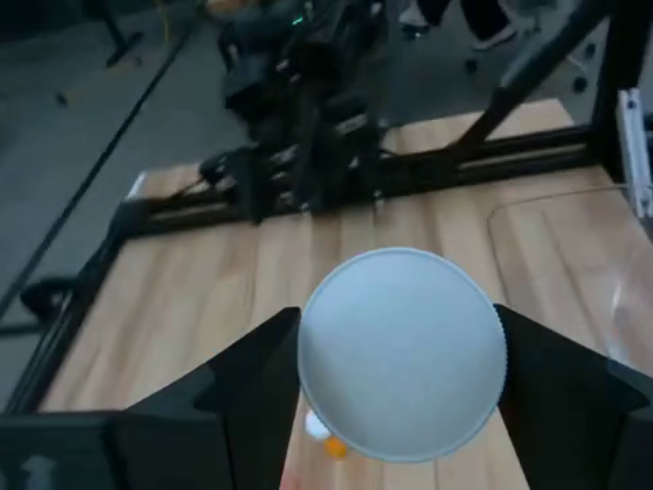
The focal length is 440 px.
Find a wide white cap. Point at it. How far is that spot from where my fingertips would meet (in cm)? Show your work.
Where the fingertips would meet: at (390, 326), depth ≈ 11.0 cm
Wide white cap: at (402, 339), depth ≈ 9.2 cm
Forward = object depth − fingertip depth = 9.2 − 11.0 = -1.8 cm
Right of the fingertips ≈ 0.1 cm
Down from the fingertips ≈ 0.0 cm
Total distance = √(forward² + right² + down²) = √((-1.8)² + 0.1² + 0.0²) = 1.8 cm
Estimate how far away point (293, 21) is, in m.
0.41
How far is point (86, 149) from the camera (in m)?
2.97
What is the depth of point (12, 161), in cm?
308.5
